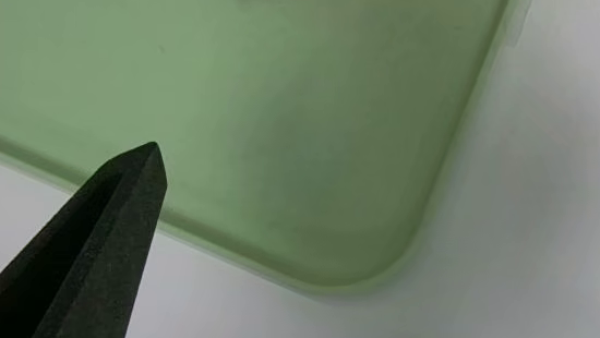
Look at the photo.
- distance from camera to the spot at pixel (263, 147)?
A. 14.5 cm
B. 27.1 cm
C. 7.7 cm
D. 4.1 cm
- B. 27.1 cm
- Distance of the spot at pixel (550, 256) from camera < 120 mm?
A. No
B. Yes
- A. No
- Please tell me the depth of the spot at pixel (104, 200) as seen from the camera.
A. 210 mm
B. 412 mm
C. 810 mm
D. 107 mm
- D. 107 mm
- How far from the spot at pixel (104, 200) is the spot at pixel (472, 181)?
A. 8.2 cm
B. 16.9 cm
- B. 16.9 cm
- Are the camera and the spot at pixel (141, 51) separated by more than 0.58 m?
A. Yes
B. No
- B. No
